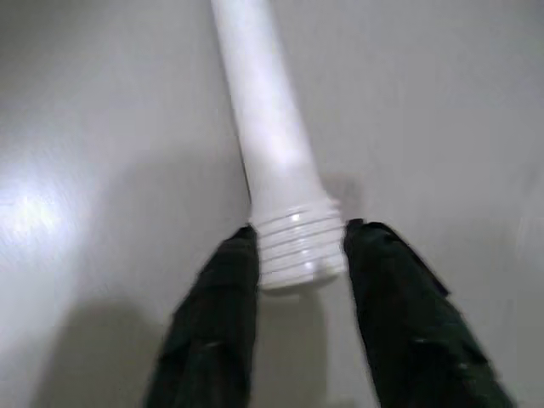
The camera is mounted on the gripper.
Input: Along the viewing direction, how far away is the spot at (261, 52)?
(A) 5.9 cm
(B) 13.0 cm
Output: (B)
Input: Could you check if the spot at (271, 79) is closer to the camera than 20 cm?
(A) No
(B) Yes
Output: (B)
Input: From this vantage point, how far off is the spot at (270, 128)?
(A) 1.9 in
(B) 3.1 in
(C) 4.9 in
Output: (C)
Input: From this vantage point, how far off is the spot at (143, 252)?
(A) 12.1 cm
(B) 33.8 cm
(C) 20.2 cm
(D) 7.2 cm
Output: (A)
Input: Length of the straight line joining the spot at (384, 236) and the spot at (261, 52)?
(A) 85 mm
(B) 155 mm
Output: (A)
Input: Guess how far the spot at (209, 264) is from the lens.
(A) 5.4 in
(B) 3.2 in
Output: (B)
